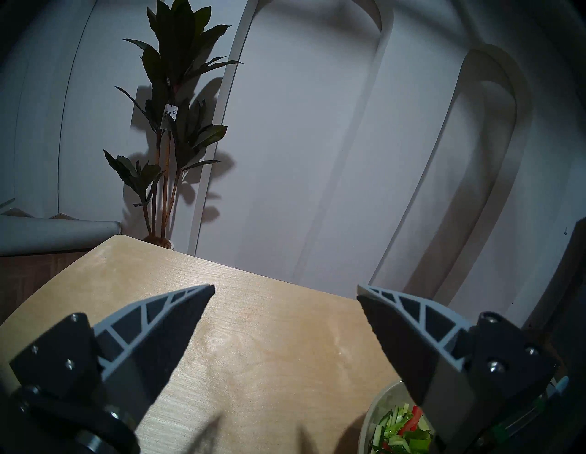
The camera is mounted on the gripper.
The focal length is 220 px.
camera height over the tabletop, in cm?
27.7 cm

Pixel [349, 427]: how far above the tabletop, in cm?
0.0 cm

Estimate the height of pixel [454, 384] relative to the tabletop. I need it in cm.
23.1 cm

